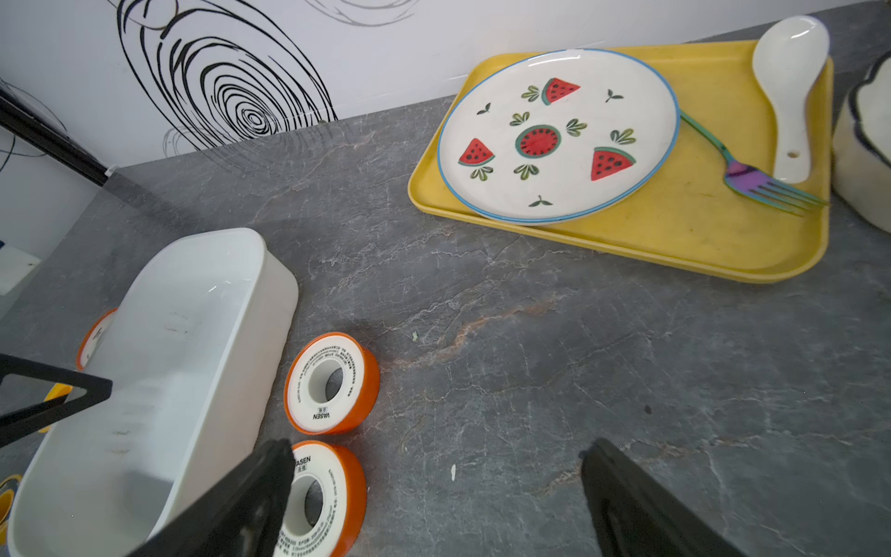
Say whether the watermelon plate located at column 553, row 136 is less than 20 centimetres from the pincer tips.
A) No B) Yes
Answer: A
